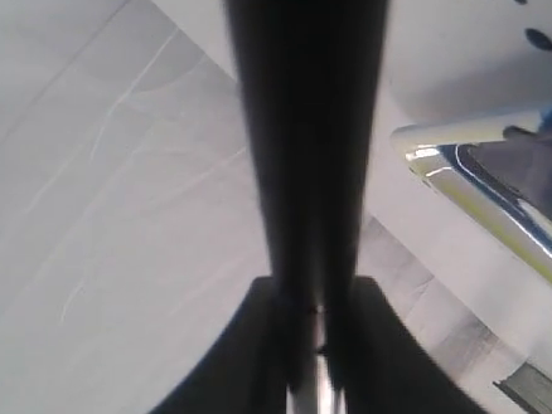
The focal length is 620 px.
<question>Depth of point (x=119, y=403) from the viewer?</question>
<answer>The scene depth at point (x=119, y=403) is 71.7 cm.</answer>
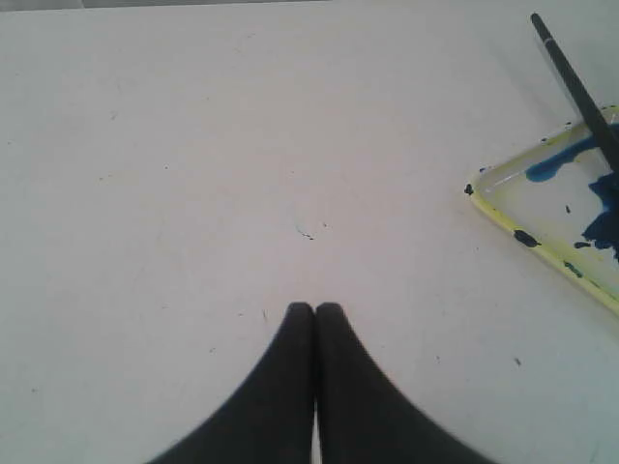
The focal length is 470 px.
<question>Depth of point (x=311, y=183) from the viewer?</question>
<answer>The scene depth at point (x=311, y=183) is 36.7 cm.</answer>
